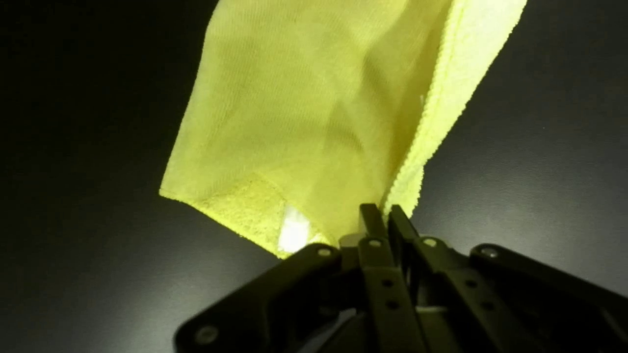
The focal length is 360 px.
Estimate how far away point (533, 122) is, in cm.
22.6
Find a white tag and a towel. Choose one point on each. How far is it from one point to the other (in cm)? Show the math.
White tag: at (294, 229), depth ≈ 23.4 cm
Towel: at (294, 112), depth ≈ 21.8 cm
Gap across the image ≈ 7.3 cm
Depth gap = 23.4 − 21.8 = 1.6 cm
Distance = √(gap across the image² + depth gap²) = √(7.3² + 1.6²) = 7.5 cm
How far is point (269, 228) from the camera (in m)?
0.237
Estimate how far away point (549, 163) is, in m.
0.229
